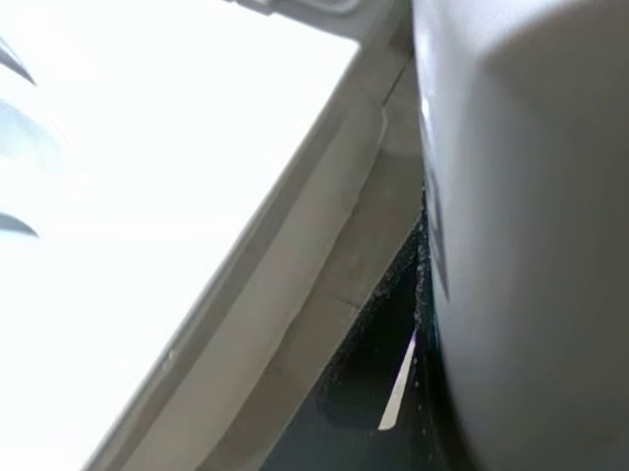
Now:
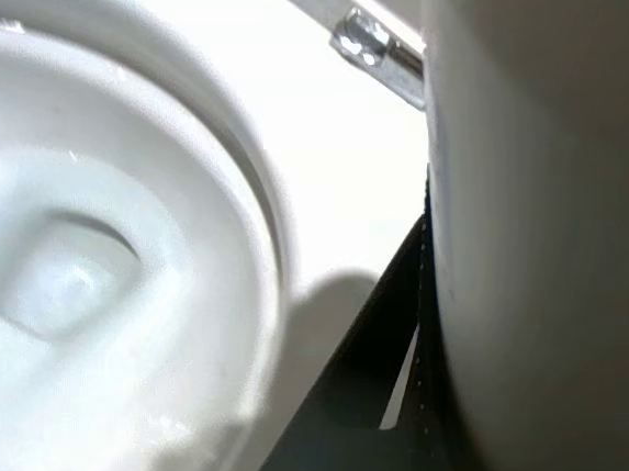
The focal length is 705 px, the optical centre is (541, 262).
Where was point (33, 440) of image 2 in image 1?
out of view
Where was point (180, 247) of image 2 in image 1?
[65, 216]
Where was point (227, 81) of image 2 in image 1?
out of view
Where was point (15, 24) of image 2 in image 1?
out of view
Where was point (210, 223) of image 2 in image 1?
[68, 178]
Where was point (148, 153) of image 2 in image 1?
out of view
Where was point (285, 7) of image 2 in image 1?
out of view
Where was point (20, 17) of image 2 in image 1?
out of view
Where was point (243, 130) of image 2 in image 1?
[12, 48]
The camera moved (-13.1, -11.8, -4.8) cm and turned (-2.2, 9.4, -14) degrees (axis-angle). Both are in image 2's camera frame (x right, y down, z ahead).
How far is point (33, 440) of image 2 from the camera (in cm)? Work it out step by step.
Same point in image 1: out of view, so can't triangulate
Estimated depth: about 40.6 cm
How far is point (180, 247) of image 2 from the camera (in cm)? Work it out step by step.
Same point in image 1: (65, 216)
Lens distortion: small
Corrected for the turn = (65, 216) rotated by (2.2, -9.4, 14) degrees = (-95, 35)
Parallax in x = -95 - 180 = -275 px
Pixels from centre = -95 - 541 = -636 px
Depth = (focal length * move right - pixels from centre * move ahead) / parallax = (705 * (-13.1) - (-636) * (-4.8)) / (-275) = (-9235.5 - 3052.8) / (-275) = -12288.3 / (-275) = 44.7 cm
